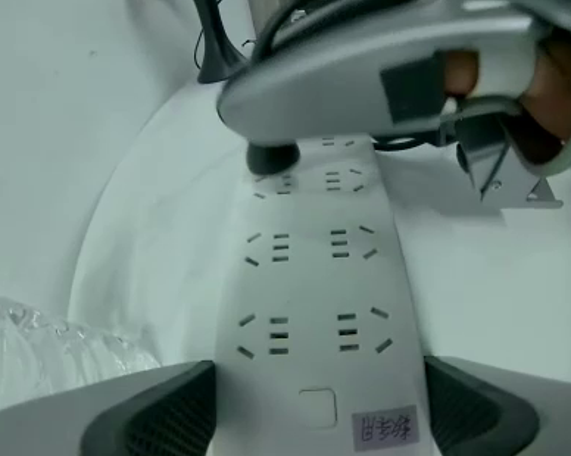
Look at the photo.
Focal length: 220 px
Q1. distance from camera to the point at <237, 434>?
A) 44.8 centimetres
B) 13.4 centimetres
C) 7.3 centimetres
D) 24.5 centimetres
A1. C

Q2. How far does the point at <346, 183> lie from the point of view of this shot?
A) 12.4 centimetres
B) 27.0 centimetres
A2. A

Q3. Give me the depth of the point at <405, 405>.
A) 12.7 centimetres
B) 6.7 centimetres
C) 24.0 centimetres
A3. B

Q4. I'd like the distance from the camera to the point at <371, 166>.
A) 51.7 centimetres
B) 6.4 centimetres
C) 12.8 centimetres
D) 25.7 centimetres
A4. C

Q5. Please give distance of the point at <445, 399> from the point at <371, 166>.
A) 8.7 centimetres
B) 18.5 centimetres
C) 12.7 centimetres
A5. C

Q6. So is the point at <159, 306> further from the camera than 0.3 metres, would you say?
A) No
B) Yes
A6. A

